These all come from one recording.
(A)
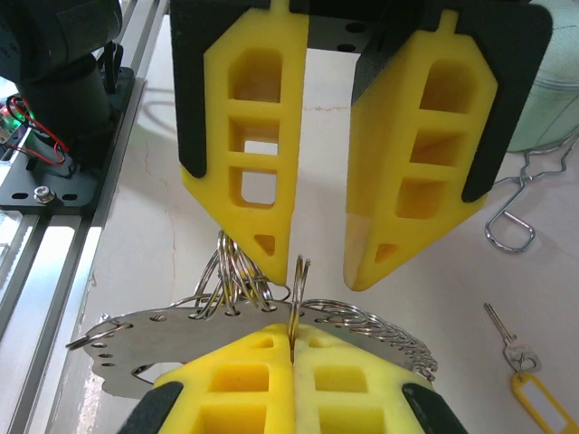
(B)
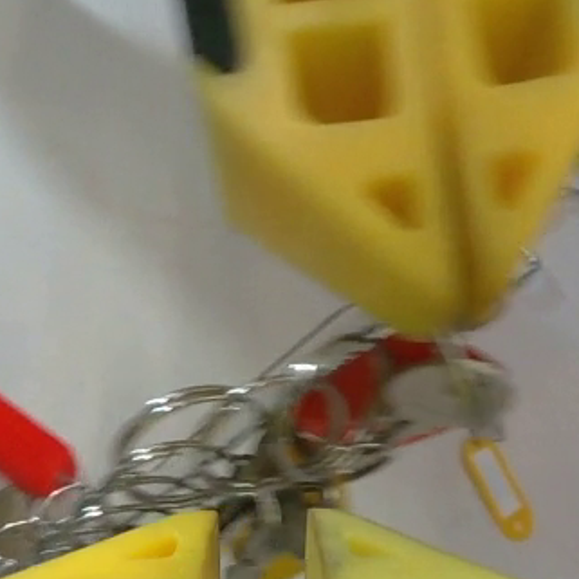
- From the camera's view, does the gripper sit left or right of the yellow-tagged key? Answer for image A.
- Left
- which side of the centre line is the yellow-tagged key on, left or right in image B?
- Right
